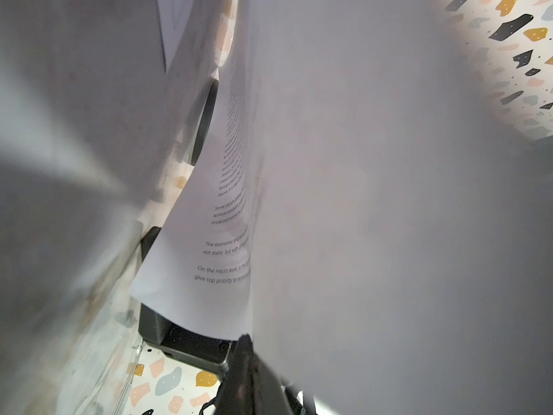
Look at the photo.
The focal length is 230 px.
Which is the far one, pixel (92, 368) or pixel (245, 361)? pixel (92, 368)
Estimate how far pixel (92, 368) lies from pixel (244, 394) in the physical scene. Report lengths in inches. approximately 3.3 inches
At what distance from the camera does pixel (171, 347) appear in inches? approximately 6.1 inches
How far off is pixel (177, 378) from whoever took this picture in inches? approximately 17.5 inches
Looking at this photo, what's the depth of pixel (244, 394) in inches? approximately 2.4 inches
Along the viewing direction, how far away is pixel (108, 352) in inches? approximately 4.7 inches
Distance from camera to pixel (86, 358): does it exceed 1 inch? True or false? true
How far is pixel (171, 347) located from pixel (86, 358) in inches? approximately 3.3 inches
